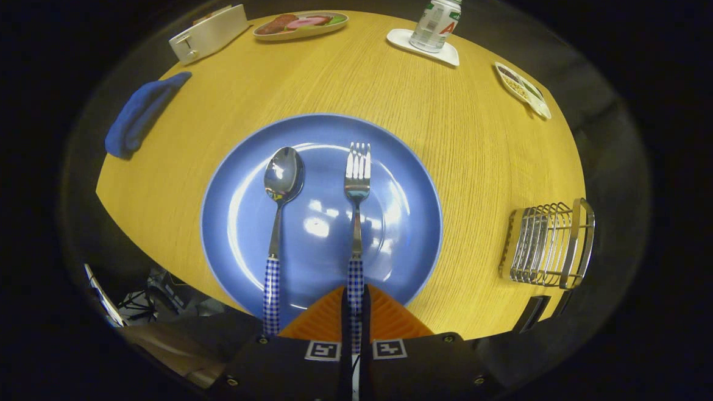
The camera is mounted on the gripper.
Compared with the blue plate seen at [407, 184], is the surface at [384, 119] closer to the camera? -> no
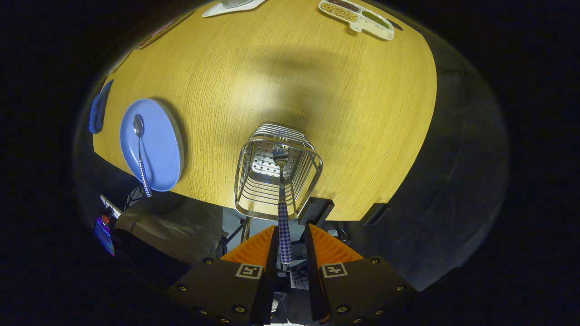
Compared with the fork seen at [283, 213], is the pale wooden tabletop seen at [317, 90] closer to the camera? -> no
